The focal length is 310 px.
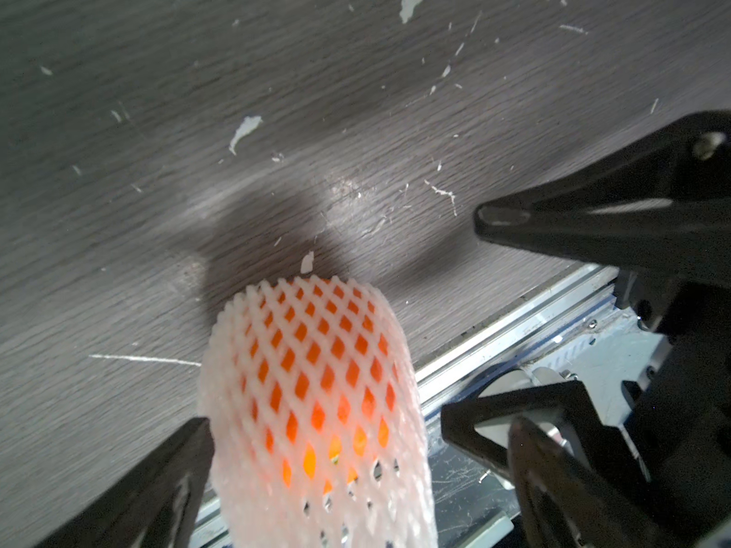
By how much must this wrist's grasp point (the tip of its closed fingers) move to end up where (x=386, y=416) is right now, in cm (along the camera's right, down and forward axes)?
(1.1, -0.4, 0.4)

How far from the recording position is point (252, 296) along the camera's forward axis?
124 millimetres

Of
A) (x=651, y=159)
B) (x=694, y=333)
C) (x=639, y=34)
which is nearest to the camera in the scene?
(x=651, y=159)

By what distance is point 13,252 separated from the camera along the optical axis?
96 millimetres

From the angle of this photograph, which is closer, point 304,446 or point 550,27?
point 304,446

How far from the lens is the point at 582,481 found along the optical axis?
7.2 centimetres

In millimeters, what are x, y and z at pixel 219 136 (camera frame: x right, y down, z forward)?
(-52, -46, 105)

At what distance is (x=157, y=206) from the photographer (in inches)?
4.21

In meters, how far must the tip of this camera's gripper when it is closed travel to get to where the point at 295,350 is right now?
0.031

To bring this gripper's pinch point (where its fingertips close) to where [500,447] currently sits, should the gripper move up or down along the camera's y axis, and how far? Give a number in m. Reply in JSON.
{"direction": "down", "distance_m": 0.020}

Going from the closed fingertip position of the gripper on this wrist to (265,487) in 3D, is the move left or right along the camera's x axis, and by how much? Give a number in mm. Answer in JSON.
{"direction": "left", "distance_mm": 26}

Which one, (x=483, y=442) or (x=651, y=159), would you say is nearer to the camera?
(x=651, y=159)

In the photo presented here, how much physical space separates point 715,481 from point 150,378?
213mm

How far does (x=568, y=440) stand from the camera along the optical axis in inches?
5.66

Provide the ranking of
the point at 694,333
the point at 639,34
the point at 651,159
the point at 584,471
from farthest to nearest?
1. the point at 639,34
2. the point at 694,333
3. the point at 651,159
4. the point at 584,471

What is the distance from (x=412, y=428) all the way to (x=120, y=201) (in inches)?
4.88

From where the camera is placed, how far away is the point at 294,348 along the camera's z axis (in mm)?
104

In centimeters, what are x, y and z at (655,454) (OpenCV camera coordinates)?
(11.3, 6.6, 12.7)

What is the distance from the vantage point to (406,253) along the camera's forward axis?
0.170 metres

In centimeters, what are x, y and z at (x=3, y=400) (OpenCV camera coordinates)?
(-14.5, 4.7, 11.7)

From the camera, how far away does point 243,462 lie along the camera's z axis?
0.310ft

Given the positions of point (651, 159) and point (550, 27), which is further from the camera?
point (550, 27)

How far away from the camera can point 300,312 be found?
114 mm

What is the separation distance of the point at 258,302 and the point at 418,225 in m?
0.090

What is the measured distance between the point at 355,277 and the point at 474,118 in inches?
3.64

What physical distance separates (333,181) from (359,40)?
0.160 feet

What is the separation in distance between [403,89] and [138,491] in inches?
5.70
